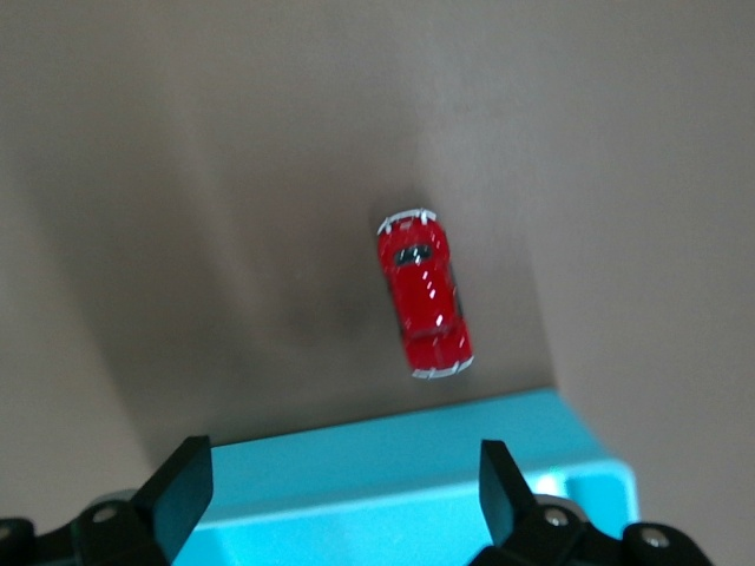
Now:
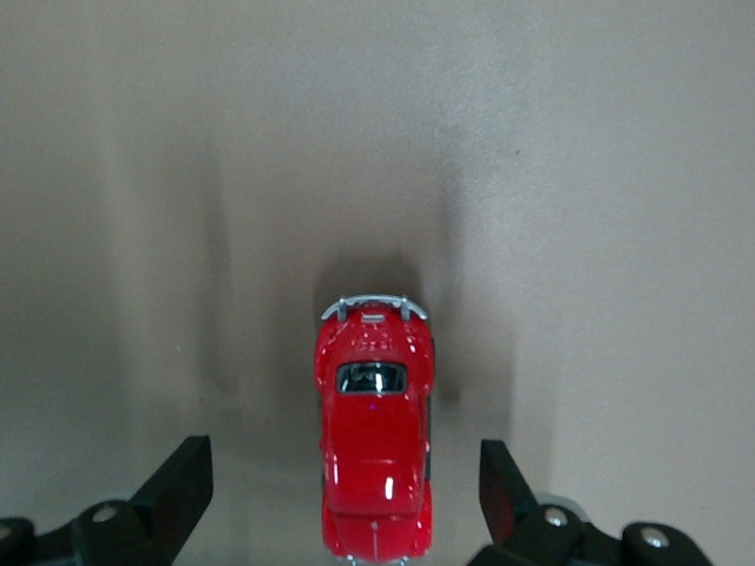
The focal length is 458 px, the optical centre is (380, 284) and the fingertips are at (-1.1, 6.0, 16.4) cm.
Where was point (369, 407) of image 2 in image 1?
[413, 269]
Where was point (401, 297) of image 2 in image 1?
[419, 209]
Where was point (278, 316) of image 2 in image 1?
[351, 242]
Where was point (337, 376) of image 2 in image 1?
[394, 259]
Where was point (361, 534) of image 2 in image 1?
[428, 351]
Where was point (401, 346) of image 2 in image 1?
[425, 235]
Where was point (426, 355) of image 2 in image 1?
[440, 236]
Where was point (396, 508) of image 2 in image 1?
[444, 329]
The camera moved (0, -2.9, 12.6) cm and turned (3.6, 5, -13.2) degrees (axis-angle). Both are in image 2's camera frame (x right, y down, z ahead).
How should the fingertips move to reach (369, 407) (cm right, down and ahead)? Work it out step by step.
Match in image 1: (413, 269)
Lens distortion: small
Without the rotation = (413, 269) rotated by (-3.6, -5, 13.2) degrees = (373, 301)
Shift in y = 301 - 407 = -106 px
Pixels from centre = 301 - 284 = 17 px
Depth = (focal length * move down - pixels from centre * move ahead) / shift = (458 * (-2.9) - 17 * 12.6) / (-106) = (-1328.2 - 214.2) / (-106) = -1542.4 / (-106) = 14.6 cm
Right of the camera = (x - centre x) * depth / focal length = (369 - 380) * 14.6 / 458 = -0.4 cm
Down from the camera = (y - centre y) * depth / focal length = (407 - 284) * 14.6 / 458 = 3.9 cm
Offset = (right, down, depth) - fingertips = (-0.4, 3.9, 14.6) - (-1.1, 6.0, 16.4) = (0.7, -2.1, -1.8) cm
Would closing now pinch that exact spot? no
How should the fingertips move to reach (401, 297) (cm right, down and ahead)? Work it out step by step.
Match in image 1: (419, 209)
Lens distortion: small
Without the rotation = (419, 209) rotated by (-3.6, -5, 13.2) degrees = (392, 245)
Shift in y = 245 - 297 = -52 px
Pixels from centre = 245 - 284 = -39 px
Depth = (focal length * move down - pixels from centre * move ahead) / shift = (458 * (-2.9) - (-39) * 12.6) / (-52) = (-1328.2 - (-491.4)) / (-52) = -836.8 / (-52) = 16.1 cm
Right of the camera = (x - centre x) * depth / focal length = (401 - 380) * 16.1 / 458 = 0.7 cm
Down from the camera = (y - centre y) * depth / focal length = (297 - 284) * 16.1 / 458 = 0.5 cm
Offset = (right, down, depth) - fingertips = (0.7, 0.5, 16.1) - (-1.1, 6.0, 16.4) = (1.8, -5.5, -0.3) cm
Would closing now pinch that exact spot? no
